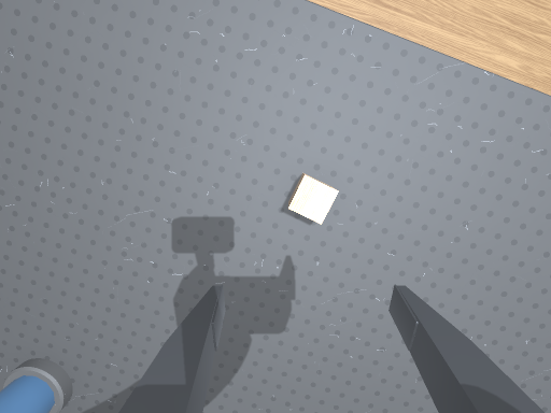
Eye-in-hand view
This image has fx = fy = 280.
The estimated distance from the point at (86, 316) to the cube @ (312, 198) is 36.0 centimeters.
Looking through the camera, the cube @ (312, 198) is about 31.1 centimeters away.
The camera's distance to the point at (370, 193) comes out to 34.8 centimeters.
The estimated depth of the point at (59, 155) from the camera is 35.8 centimeters.
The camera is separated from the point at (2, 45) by 33.8 centimeters.
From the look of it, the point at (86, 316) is 39.7 centimeters from the camera.
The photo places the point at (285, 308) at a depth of 38.0 centimeters.
